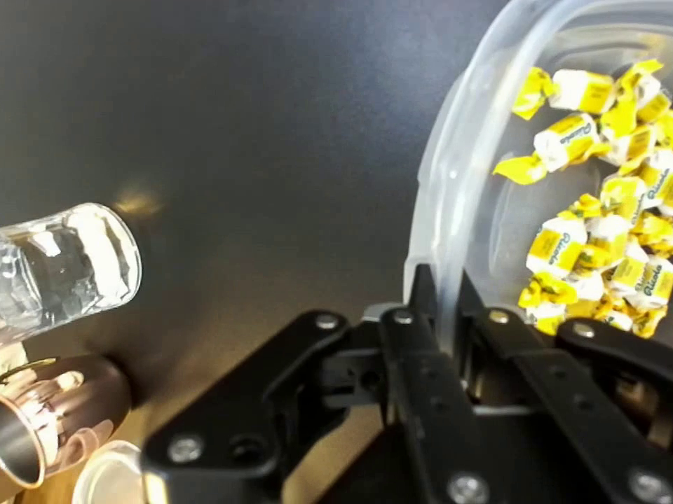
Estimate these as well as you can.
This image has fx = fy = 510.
<question>Where along the depth axis is the spot at pixel column 420, row 354, counting from the camera? Answer in inches.</question>
<answer>4.1</answer>
<question>What's the depth of the spot at pixel column 594, row 183 in this frame? Answer in inches.</question>
<answer>8.5</answer>
<question>Find a copper mug. Give the pixel, then the depth in inches.</question>
<answer>column 60, row 412, 18.6 inches</answer>
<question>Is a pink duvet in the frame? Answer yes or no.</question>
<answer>no</answer>
